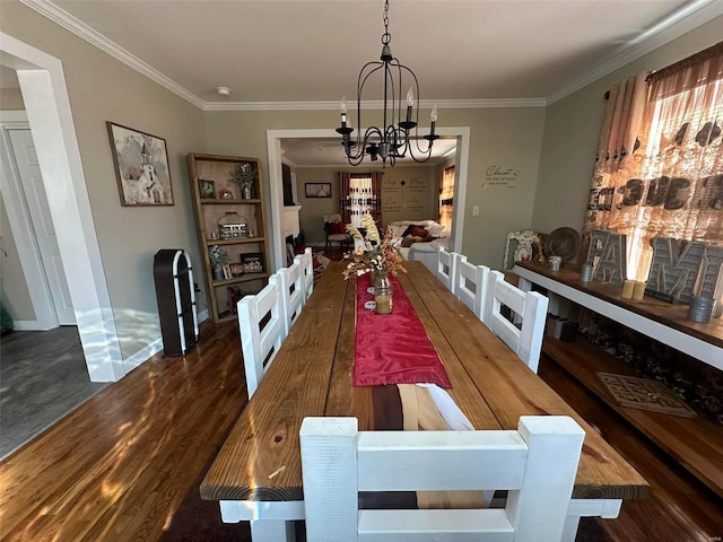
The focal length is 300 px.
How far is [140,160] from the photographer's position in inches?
92.4

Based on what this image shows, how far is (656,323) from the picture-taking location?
1526 millimetres

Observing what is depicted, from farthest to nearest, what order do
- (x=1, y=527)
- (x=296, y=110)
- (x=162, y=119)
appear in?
(x=296, y=110)
(x=162, y=119)
(x=1, y=527)

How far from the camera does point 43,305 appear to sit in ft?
9.71

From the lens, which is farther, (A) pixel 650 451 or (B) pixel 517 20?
(B) pixel 517 20

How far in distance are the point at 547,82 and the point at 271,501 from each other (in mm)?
3599

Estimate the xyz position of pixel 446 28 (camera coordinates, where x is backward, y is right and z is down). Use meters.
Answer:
(-1.89, 0.54, -1.54)

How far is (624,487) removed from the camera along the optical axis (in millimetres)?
544

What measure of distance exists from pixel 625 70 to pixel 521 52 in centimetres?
78

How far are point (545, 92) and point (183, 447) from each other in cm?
411

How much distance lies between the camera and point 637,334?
2.12 meters

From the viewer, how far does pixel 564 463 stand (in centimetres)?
41

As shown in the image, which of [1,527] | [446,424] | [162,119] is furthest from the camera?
[162,119]

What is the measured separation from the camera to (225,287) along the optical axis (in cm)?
341

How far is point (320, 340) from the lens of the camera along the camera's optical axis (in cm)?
116

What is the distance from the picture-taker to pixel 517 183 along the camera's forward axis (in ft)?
11.0

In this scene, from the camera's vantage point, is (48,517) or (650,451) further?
(650,451)

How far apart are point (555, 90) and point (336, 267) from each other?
2.77m

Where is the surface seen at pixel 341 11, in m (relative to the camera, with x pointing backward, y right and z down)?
(-1.71, -0.11, -1.48)

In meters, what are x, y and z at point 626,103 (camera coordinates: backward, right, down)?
(-2.10, 1.86, -1.18)

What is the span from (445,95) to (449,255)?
6.61ft

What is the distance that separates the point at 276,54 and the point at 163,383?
2.51 meters

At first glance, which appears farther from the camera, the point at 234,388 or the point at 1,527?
the point at 234,388
